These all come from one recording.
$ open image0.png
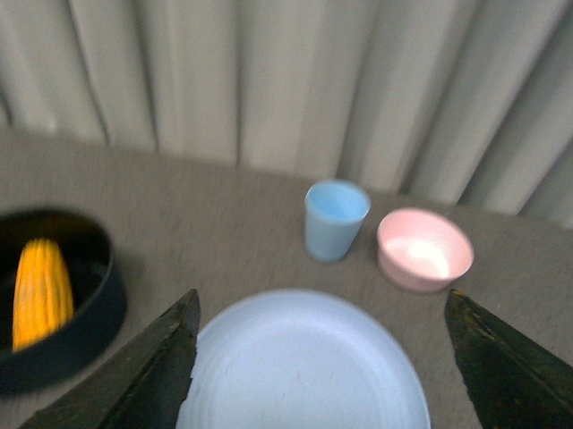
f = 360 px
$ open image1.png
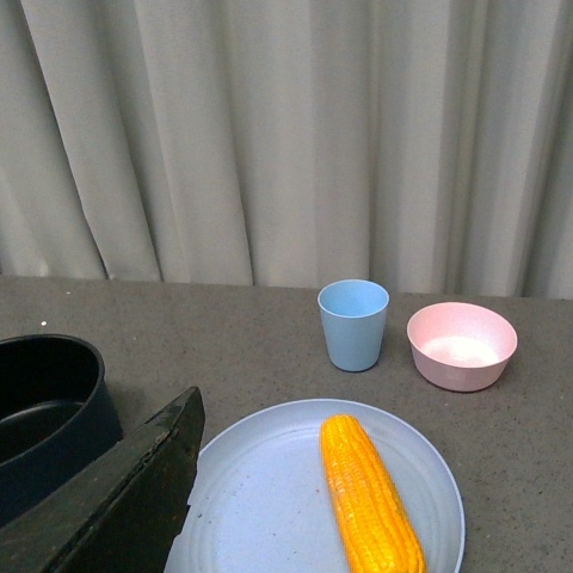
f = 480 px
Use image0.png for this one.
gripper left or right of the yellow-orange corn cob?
right
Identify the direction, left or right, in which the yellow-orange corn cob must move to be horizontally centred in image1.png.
left
